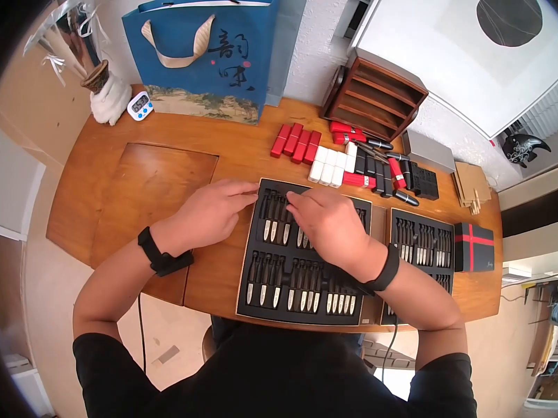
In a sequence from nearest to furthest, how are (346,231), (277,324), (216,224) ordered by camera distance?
(346,231), (216,224), (277,324)

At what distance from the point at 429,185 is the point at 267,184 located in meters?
0.396

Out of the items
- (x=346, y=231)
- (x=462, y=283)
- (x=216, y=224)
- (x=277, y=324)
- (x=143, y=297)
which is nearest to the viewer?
(x=346, y=231)

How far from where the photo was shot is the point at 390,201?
0.426 metres

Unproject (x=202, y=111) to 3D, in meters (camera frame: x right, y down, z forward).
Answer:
(-0.172, -0.213, 0.416)

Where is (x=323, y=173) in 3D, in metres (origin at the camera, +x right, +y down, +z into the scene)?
(0.084, -0.069, 0.405)

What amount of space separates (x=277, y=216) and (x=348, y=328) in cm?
24.6

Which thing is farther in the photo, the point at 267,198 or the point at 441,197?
the point at 441,197

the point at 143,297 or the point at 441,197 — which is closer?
the point at 441,197

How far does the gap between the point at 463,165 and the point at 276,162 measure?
580 mm

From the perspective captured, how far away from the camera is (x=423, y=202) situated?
442 millimetres

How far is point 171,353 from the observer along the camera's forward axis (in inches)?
35.68

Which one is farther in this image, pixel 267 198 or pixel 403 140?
pixel 403 140

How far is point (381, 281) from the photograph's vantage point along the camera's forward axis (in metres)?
0.257

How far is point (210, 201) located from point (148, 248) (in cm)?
11.1

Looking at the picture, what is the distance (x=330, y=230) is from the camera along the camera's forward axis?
0.246m

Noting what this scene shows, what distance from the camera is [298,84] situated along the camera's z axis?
46.3cm

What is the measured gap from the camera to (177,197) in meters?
0.384

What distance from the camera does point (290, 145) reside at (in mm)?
412

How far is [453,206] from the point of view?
0.457 m

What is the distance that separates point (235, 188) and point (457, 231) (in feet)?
1.739

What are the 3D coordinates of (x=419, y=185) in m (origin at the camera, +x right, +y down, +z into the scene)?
(0.332, -0.058, 0.431)

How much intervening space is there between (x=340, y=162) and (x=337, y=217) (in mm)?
207
